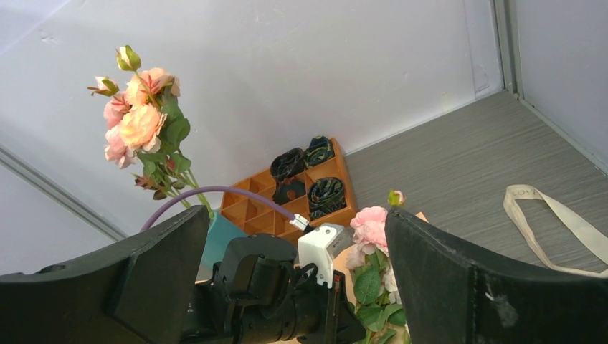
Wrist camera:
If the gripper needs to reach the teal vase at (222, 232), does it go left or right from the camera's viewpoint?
left
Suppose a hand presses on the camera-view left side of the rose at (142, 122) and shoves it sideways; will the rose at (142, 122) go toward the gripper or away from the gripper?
toward the gripper
